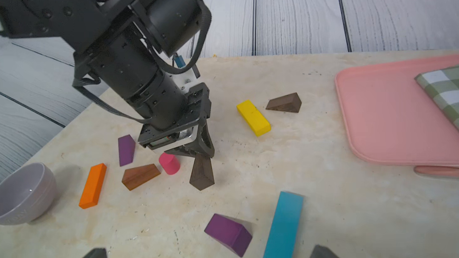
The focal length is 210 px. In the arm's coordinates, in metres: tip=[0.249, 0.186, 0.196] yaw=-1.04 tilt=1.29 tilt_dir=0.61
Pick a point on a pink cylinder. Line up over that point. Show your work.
Pink cylinder: at (170, 163)
Going straight down, the gripper lands: below the picture
Error right in the picture ≈ -0.126 m
Error up in the picture ≈ 0.200 m
Picture right, in the arm's axes = (cos(yaw), sin(yaw)) = (cos(-1.04), sin(-1.04)) = (0.506, -0.862)
Picture up, in the arm's axes = (-sin(yaw), cos(yaw)) = (0.862, 0.506)
Move = error right × picture right + error up × picture up = -0.126 × (0.506, -0.862) + 0.200 × (0.862, 0.506) = (0.109, 0.210) m
Goal = tip + move = (0.249, 0.186) + (0.109, 0.210) = (0.358, 0.396) m
Length of the move = √(0.109² + 0.210²) = 0.237 m
Already lined up (within 0.02 m)? 0.237 ≥ 0.02, so no
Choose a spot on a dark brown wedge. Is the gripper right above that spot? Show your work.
Dark brown wedge: at (201, 174)
Going straight down, the gripper lands: below the picture
Error right in the picture ≈ -0.059 m
Error up in the picture ≈ 0.148 m
Picture right, in the arm's axes = (cos(yaw), sin(yaw)) = (cos(-1.04), sin(-1.04)) = (0.506, -0.862)
Picture up, in the arm's axes = (-sin(yaw), cos(yaw)) = (0.862, 0.506)
Move = error right × picture right + error up × picture up = -0.059 × (0.506, -0.862) + 0.148 × (0.862, 0.506) = (0.098, 0.126) m
Goal = tip + move = (0.249, 0.186) + (0.098, 0.126) = (0.347, 0.312) m
Length of the move = √(0.098² + 0.126²) = 0.160 m
Lined up (within 0.02 m)? 0.160 ≥ 0.02, so no
